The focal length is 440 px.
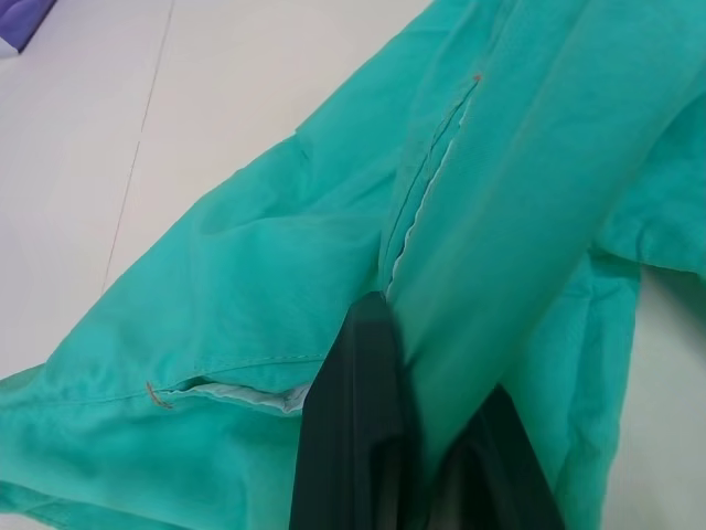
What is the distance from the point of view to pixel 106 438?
13.3cm

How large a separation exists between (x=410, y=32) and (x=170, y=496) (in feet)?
0.55

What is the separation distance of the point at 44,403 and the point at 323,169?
0.404 ft

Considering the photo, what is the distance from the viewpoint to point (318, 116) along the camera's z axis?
156 millimetres

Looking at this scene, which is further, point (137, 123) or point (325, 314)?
point (137, 123)

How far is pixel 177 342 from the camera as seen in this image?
0.12 metres

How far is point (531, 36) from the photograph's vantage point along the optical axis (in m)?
0.08

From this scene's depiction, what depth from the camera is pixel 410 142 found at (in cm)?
12.1

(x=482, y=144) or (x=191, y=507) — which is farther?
(x=191, y=507)

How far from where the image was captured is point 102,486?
0.422ft

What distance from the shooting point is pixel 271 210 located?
0.14 meters

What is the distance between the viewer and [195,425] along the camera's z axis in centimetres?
11.6

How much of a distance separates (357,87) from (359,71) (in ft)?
0.04

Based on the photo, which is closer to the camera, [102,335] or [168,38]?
[102,335]

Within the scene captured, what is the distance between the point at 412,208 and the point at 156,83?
0.24 metres

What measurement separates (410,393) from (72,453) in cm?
12.9

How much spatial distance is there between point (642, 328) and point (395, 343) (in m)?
0.08

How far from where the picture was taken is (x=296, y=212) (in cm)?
13.9

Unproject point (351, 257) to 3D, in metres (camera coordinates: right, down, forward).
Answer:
(-0.001, -0.003, 0.111)

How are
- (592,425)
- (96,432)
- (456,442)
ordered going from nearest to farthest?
(456,442) → (592,425) → (96,432)

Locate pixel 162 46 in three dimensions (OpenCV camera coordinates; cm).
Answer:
(-12.9, -14.8, 28.7)

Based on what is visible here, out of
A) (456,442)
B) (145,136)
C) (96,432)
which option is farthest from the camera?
(145,136)

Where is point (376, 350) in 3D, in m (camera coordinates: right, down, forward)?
(0.003, 0.012, 0.065)
